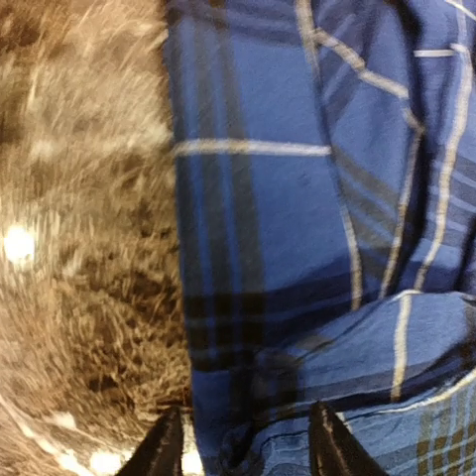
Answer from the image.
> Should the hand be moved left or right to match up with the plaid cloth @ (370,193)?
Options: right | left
right
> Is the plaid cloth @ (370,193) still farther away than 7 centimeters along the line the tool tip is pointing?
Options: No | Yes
No
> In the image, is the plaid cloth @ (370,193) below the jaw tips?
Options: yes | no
no
